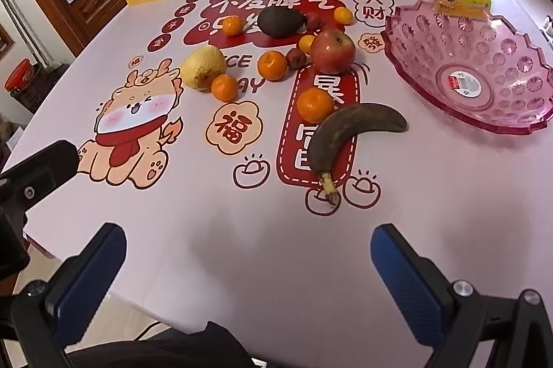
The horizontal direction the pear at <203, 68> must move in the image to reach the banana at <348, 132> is right.
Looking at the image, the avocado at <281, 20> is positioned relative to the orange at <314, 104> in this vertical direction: up.
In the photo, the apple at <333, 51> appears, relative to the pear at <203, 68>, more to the right.
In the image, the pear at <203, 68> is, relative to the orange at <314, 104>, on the left.
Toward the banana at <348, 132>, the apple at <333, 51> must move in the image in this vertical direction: down.
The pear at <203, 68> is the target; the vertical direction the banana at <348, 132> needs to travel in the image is up.
